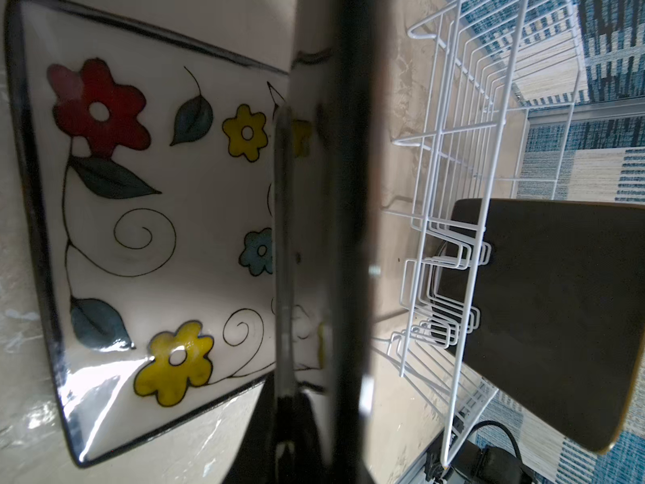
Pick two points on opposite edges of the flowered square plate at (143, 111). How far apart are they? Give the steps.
Actual span ~ 21.6 cm
Edges: (142, 24), (182, 421)
Span in pixels = sqrt((182 - 142)**2 + (421 - 24)**2) = 399 px
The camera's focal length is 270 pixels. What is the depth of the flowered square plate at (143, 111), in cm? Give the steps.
Distance = focal length * actual span / span in pixels = 270 * 21.6 / 399 = 14.6 cm
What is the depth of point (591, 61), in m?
0.52
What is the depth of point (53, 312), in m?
0.13
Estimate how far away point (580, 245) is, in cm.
25.0
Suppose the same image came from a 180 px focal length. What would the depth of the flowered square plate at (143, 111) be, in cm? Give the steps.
Distance = focal length * actual span / span in pixels = 180 * 21.6 / 399 = 9.7 cm
